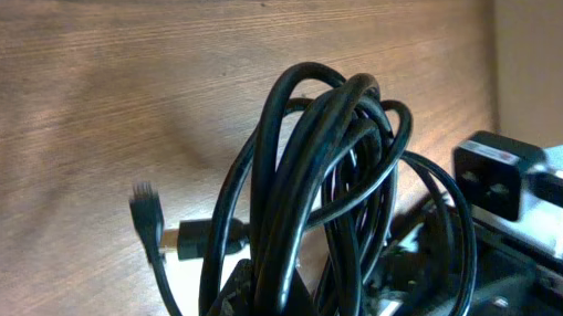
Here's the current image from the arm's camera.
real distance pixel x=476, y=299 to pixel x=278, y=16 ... 11.0 inches
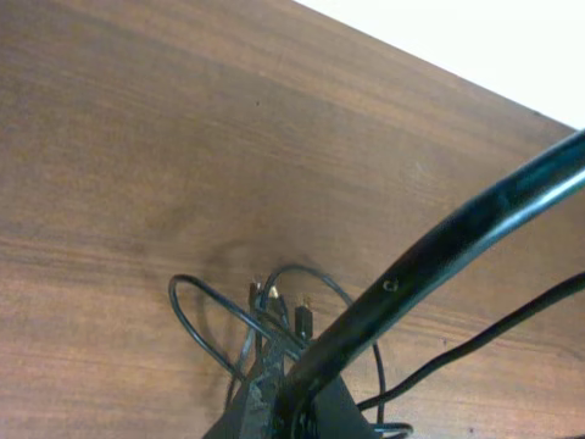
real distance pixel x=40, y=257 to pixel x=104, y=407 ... 5.2 inches
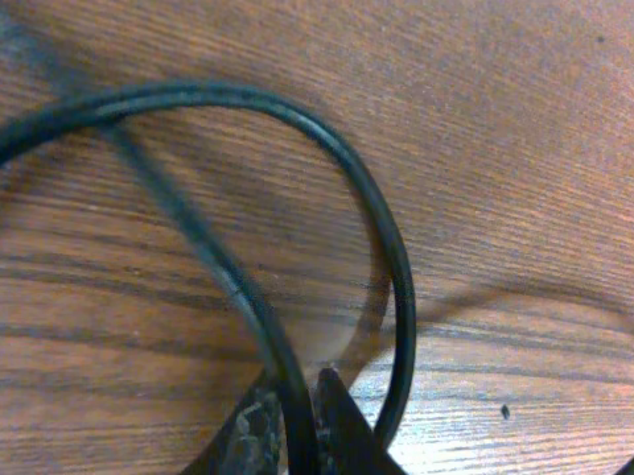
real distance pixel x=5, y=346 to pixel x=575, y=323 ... 7.3 inches
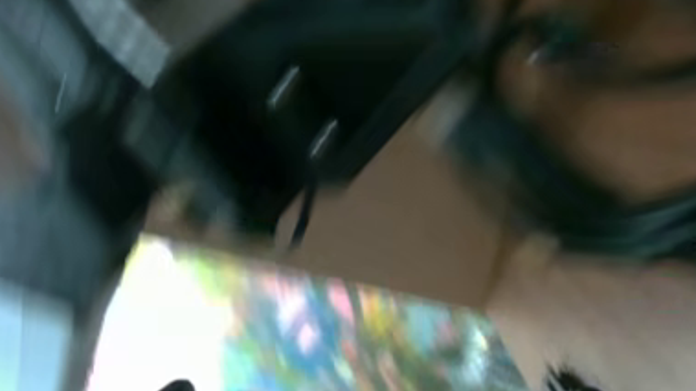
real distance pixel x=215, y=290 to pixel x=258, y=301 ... 6.6 inches
